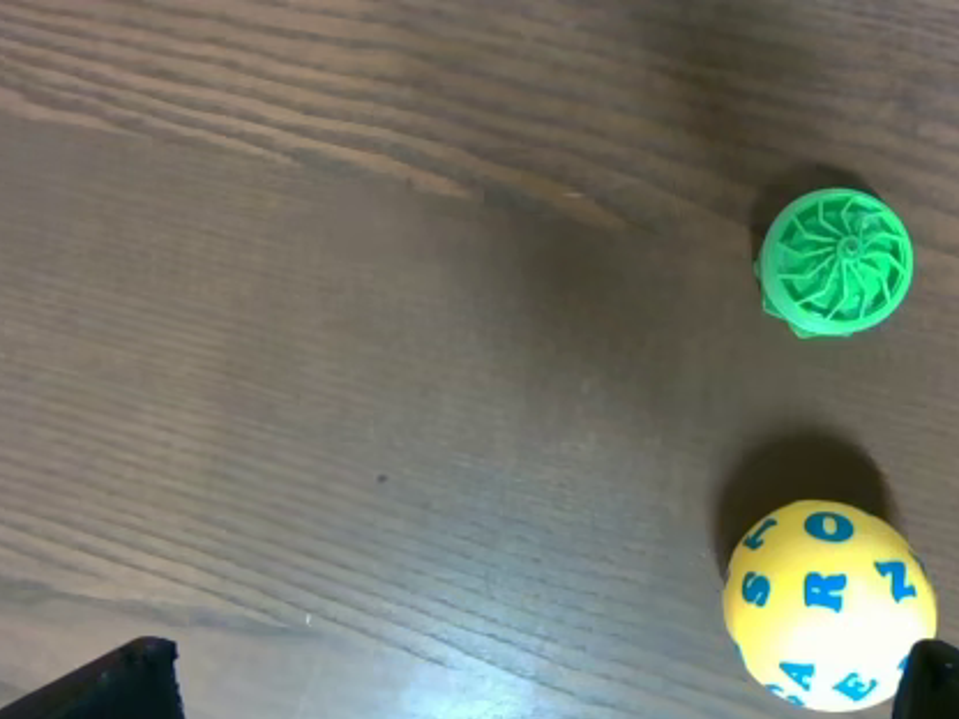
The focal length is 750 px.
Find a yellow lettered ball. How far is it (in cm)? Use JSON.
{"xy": [831, 598], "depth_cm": 21.8}
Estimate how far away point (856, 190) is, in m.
0.287
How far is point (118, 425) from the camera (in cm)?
30.4
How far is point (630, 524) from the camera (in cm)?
28.6
